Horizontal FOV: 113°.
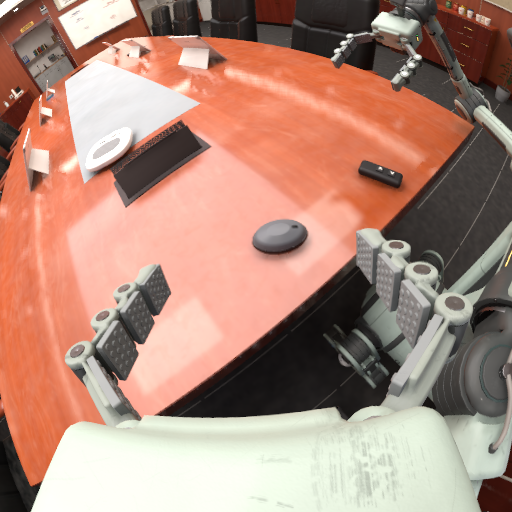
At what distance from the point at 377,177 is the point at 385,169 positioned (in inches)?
1.12

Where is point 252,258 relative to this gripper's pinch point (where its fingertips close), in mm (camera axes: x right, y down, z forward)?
(-7, 0, 300)

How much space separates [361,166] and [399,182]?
85 millimetres

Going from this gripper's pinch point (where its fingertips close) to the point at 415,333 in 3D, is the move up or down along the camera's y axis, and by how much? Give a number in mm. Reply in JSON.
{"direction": "down", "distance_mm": 24}

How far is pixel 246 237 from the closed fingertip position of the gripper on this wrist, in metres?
0.33

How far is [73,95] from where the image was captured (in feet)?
4.51

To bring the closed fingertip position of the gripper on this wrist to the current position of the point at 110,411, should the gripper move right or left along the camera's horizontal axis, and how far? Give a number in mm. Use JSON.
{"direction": "left", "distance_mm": 46}

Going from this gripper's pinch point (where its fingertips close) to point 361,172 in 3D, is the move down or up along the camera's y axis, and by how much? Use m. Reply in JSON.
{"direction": "up", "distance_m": 0.176}

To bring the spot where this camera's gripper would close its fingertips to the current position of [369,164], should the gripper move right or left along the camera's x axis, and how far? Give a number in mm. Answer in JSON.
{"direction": "right", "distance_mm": 234}

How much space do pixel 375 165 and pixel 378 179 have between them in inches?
1.30

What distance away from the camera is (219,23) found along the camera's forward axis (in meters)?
1.46

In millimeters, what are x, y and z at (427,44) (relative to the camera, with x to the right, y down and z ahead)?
(2118, -2612, 1933)

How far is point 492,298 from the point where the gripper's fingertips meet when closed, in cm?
26.8

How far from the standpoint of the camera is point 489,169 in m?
1.31

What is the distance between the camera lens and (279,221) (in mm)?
438

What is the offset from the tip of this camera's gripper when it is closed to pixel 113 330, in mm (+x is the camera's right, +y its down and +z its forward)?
(-62, 28, -53)

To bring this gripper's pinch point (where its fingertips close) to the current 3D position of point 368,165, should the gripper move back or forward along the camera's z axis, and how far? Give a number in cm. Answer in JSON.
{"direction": "forward", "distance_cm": 33.0}

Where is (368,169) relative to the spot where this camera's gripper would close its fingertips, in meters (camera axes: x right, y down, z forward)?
(0.228, -0.181, 0.325)

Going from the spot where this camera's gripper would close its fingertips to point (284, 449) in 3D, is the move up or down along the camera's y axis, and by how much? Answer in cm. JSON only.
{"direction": "down", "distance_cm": 2.7}

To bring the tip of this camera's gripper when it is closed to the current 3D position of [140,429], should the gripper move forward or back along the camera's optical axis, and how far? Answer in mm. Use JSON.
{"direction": "back", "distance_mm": 107}
